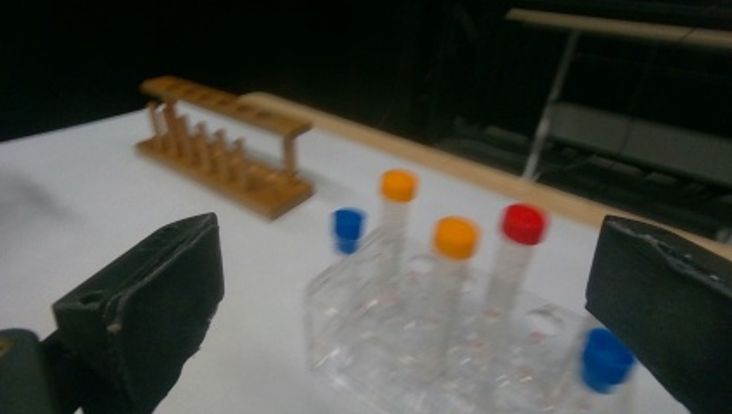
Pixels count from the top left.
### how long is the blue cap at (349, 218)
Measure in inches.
0.9in.

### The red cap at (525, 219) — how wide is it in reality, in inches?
0.8in.

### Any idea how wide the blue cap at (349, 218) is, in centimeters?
1.3cm.

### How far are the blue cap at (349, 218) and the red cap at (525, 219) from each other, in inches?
3.2in.

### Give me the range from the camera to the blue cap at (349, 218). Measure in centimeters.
18.4cm.

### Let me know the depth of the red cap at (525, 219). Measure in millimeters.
173mm.

